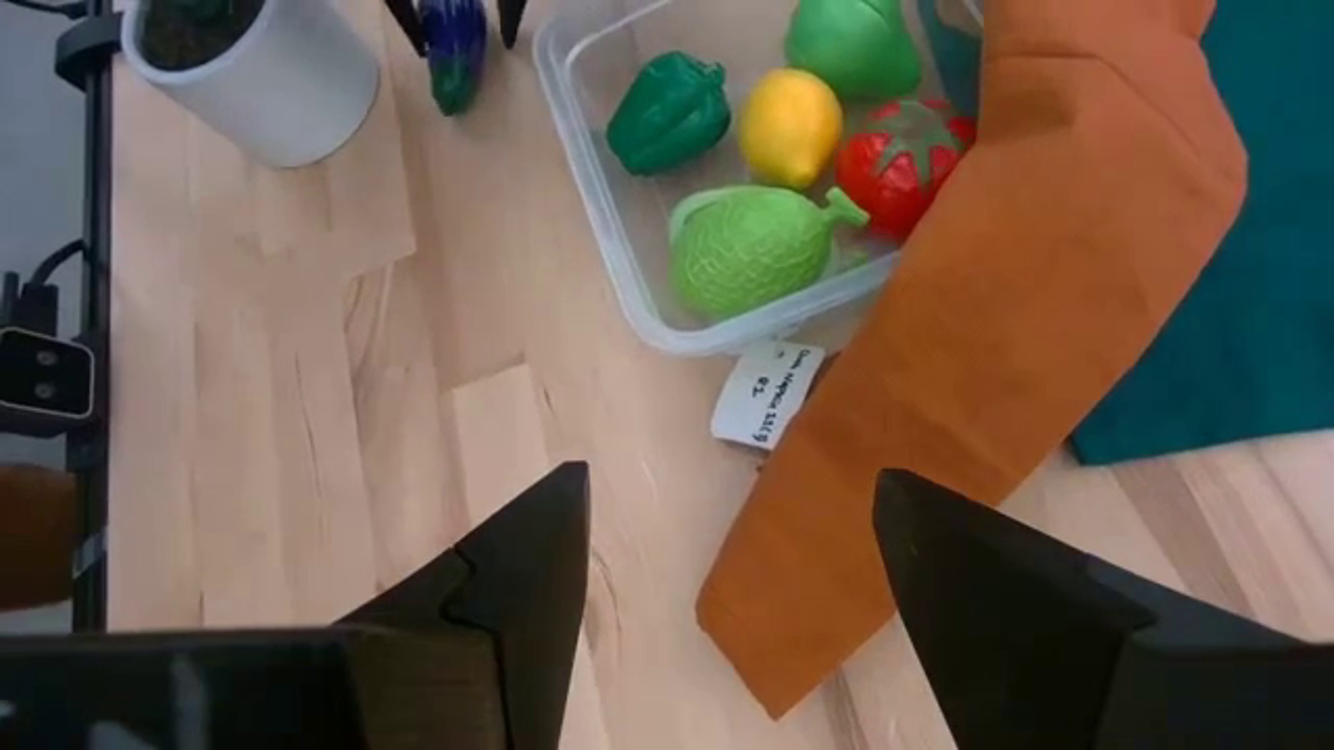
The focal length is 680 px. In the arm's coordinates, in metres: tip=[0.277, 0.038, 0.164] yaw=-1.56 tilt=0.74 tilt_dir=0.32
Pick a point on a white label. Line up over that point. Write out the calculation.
White label: at (772, 378)
Where the gripper would land: (796, 560)
Gap right in the picture ≈ -0.006 m
Gap up in the picture ≈ 0.074 m
Picture right, in the arm's axes = (cos(yaw), sin(yaw)) = (cos(-1.56), sin(-1.56)) = (0.011, -1.000)
Picture up, in the arm's axes = (-sin(yaw), cos(yaw)) = (1.000, 0.011)
Move = gap right × picture right + gap up × picture up = -0.006 × (0.011, -1.000) + 0.074 × (1.000, 0.011) = (0.074, 0.007) m
Goal = tip + move = (0.277, 0.038) + (0.074, 0.007) = (0.351, 0.045) m
Length of the move = √(0.074² + 0.007²) = 0.074 m
Lined up before the move (within 0.02 m)? 0.074 ≥ 0.02, so no
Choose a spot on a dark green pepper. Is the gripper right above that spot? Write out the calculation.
Dark green pepper: at (674, 115)
Where the gripper would land: (796, 560)
Gap right in the picture ≈ -0.038 m
Gap up in the picture ≈ 0.180 m
Picture right, in the arm's axes = (cos(yaw), sin(yaw)) = (cos(-1.56), sin(-1.56)) = (0.011, -1.000)
Picture up, in the arm's axes = (-sin(yaw), cos(yaw)) = (1.000, 0.011)
Move = gap right × picture right + gap up × picture up = -0.038 × (0.011, -1.000) + 0.180 × (1.000, 0.011) = (0.180, 0.040) m
Goal = tip + move = (0.277, 0.038) + (0.180, 0.040) = (0.457, 0.078) m
Length of the move = √(0.180² + 0.040²) = 0.184 m
Lined up (within 0.02 m)? 0.184 ≥ 0.02, so no
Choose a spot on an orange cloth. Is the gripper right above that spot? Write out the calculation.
Orange cloth: at (1076, 221)
Where the gripper would land: (796, 560)
Gap right in the picture ≈ 0.091 m
Gap up in the picture ≈ 0.091 m
Picture right, in the arm's axes = (cos(yaw), sin(yaw)) = (cos(-1.56), sin(-1.56)) = (0.011, -1.000)
Picture up, in the arm's axes = (-sin(yaw), cos(yaw)) = (1.000, 0.011)
Move = gap right × picture right + gap up × picture up = 0.091 × (0.011, -1.000) + 0.091 × (1.000, 0.011) = (0.092, -0.090) m
Goal = tip + move = (0.277, 0.038) + (0.092, -0.090) = (0.369, -0.052) m
Length of the move = √(0.092² + (-0.090)²) = 0.129 m
Lined up (within 0.02 m)? 0.129 ≥ 0.02, so no
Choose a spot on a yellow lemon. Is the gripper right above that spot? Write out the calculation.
Yellow lemon: at (795, 113)
Where the gripper would land: (796, 560)
Gap right in the picture ≈ 0.012 m
Gap up in the picture ≈ 0.172 m
Picture right, in the arm's axes = (cos(yaw), sin(yaw)) = (cos(-1.56), sin(-1.56)) = (0.011, -1.000)
Picture up, in the arm's axes = (-sin(yaw), cos(yaw)) = (1.000, 0.011)
Move = gap right × picture right + gap up × picture up = 0.012 × (0.011, -1.000) + 0.172 × (1.000, 0.011) = (0.172, -0.010) m
Goal = tip + move = (0.277, 0.038) + (0.172, -0.010) = (0.449, 0.028) m
Length of the move = √(0.172² + (-0.010)²) = 0.172 m
Lined up (within 0.02 m)? 0.172 ≥ 0.02, so no
